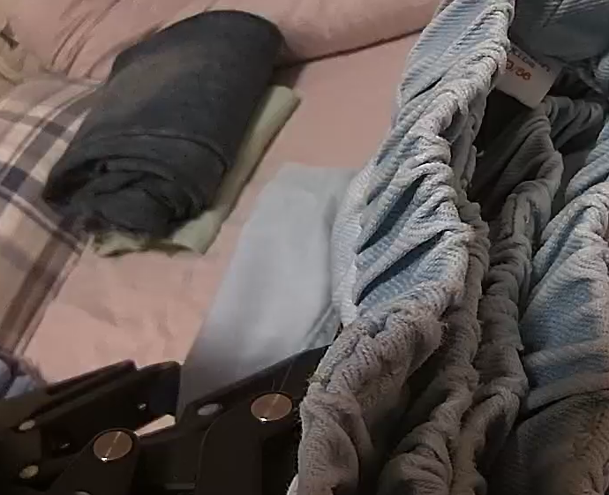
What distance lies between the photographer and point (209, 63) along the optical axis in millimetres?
444

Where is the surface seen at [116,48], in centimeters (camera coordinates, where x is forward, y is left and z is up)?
(73.4, 29.3, 27.2)

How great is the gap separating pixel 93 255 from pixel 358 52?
0.375m

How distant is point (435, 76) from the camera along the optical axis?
0.086m

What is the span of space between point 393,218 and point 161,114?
38.2 cm

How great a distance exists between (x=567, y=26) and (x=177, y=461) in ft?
0.340

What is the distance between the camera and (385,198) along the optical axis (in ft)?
0.275

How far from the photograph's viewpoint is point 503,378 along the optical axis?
7.9cm

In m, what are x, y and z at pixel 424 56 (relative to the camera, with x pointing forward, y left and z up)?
(0.089, -0.020, 0.034)

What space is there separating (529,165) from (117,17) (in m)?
0.803

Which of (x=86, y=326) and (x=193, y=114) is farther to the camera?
(x=86, y=326)

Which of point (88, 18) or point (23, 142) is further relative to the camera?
point (88, 18)

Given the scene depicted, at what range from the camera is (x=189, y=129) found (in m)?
0.418

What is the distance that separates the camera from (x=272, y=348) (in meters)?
0.188

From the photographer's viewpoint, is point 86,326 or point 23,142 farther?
point 23,142

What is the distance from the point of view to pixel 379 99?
1.306ft

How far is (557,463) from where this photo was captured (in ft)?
0.223

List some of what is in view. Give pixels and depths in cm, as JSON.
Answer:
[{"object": "bunched elastic waistband", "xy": [504, 267], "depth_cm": 8.9}]
